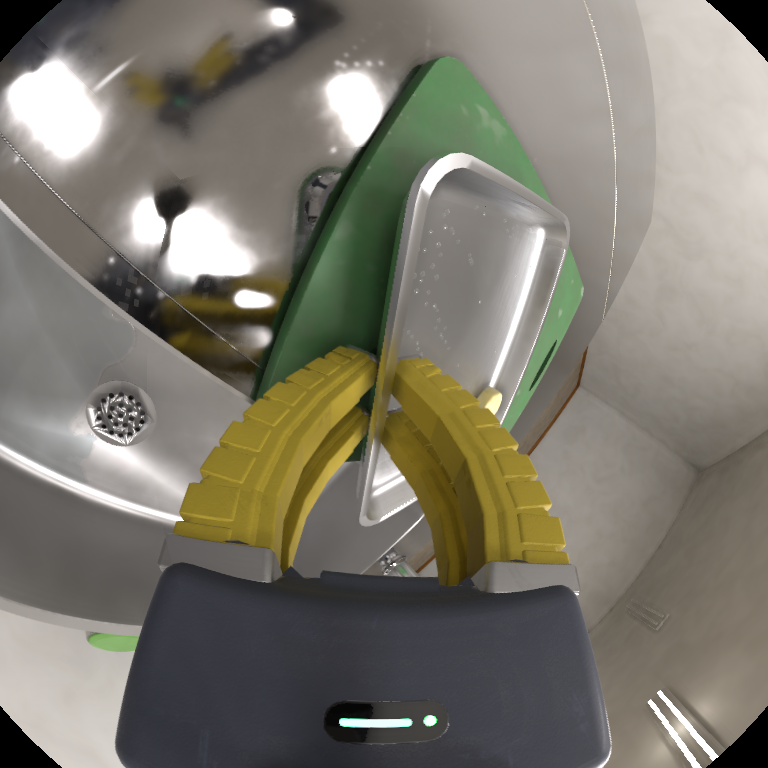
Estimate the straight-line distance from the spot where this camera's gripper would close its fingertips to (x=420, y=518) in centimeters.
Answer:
33.7

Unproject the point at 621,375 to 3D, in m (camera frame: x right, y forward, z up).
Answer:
(3.581, 3.573, 0.128)

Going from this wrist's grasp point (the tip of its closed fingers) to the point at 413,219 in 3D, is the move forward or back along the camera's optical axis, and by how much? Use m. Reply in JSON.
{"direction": "back", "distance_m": 0.059}

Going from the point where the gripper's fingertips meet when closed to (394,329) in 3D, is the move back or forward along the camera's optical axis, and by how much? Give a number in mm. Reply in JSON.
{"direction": "back", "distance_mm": 38}

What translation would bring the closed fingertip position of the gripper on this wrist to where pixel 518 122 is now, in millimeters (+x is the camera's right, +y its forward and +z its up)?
(102, 0, 197)

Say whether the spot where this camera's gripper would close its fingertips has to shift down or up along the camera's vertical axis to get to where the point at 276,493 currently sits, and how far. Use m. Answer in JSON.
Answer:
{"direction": "down", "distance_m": 0.021}

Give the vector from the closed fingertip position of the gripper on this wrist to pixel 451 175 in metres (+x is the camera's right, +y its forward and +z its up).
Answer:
(0.030, -0.050, 0.086)

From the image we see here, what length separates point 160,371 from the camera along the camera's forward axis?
0.822 ft

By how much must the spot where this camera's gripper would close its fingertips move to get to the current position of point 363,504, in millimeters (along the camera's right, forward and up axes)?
(-9, 21, -66)

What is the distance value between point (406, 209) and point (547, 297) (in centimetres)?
15.5

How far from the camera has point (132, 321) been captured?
0.299ft

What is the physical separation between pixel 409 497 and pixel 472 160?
21.1cm

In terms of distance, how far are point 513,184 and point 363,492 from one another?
0.174 metres

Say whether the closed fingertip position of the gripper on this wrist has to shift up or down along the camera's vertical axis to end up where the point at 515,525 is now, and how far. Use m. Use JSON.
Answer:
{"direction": "down", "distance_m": 0.031}

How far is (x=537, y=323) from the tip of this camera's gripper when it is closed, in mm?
143

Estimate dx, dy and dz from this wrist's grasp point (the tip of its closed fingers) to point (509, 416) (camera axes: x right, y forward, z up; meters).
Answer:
(0.173, 0.235, -0.039)

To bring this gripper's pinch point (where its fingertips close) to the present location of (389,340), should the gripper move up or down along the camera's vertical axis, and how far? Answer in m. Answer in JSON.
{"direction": "up", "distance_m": 0.021}

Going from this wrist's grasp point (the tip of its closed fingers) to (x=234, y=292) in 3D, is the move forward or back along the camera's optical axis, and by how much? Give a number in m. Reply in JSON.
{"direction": "back", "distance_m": 0.032}

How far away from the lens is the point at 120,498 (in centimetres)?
26.8

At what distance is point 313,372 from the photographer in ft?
0.368
